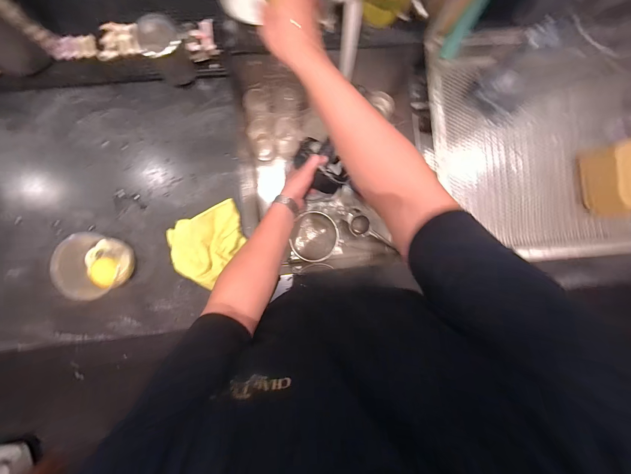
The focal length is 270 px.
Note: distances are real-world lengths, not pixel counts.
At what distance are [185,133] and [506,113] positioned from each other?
755mm

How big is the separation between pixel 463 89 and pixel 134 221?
78.2cm

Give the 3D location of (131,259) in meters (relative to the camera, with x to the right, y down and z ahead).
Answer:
(-0.365, 0.044, 0.528)

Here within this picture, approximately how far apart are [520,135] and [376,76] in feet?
1.742

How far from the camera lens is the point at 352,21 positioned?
0.370m

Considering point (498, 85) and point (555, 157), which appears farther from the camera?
point (555, 157)

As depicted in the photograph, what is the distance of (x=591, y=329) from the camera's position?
23.7 centimetres

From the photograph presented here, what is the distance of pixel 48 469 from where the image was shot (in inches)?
40.90

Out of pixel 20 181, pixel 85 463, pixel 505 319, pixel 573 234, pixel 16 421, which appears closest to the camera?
pixel 505 319

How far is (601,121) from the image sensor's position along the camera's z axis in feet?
2.090

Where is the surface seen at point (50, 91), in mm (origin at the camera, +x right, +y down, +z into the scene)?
(-510, -280, 512)

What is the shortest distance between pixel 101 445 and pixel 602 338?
1795 millimetres

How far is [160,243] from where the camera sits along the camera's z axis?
0.547 meters

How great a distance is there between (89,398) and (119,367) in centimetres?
16.8

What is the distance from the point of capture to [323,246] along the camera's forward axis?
2.839 feet

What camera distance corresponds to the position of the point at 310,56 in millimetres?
367

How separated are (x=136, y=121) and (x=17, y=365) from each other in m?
1.554

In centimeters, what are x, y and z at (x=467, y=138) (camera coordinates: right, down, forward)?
(36.6, -23.8, 64.2)

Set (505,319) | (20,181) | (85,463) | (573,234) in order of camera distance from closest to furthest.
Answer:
1. (505,319)
2. (20,181)
3. (573,234)
4. (85,463)

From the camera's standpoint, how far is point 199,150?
56.7 cm

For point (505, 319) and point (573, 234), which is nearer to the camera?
point (505, 319)

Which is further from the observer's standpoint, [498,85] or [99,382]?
[99,382]

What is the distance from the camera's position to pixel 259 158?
85.1 centimetres
